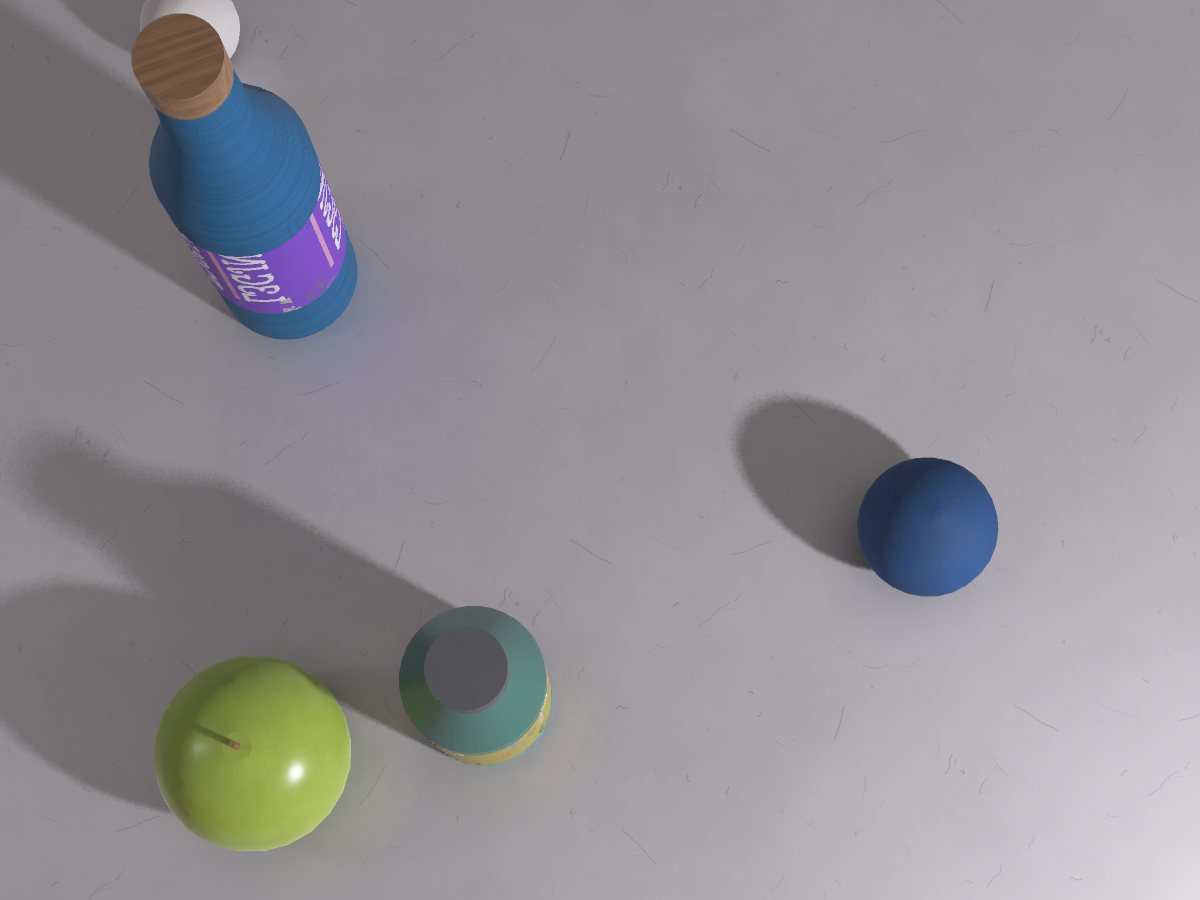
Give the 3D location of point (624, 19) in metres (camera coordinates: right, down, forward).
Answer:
(0.011, -0.192, 0.902)

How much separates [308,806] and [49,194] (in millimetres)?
302

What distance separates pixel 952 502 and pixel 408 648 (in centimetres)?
22.1

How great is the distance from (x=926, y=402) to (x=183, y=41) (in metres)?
0.36

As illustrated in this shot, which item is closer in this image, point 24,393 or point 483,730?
point 483,730

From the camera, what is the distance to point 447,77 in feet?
2.94

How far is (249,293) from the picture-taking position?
805 mm

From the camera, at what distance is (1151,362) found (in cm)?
86.7

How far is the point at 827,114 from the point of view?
2.926 ft

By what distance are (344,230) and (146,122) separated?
0.12m

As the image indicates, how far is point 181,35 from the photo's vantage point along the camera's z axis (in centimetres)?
65.3

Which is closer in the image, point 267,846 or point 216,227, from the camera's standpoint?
point 216,227

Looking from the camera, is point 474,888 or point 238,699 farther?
point 474,888

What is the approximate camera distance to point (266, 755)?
2.503ft

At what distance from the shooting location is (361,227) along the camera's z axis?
2.892 feet

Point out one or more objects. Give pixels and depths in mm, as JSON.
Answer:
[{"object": "bottle", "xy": [243, 184], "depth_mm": 714}]

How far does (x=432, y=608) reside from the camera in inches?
33.26

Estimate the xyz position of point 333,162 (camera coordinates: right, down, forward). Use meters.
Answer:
(-0.117, -0.126, 0.888)
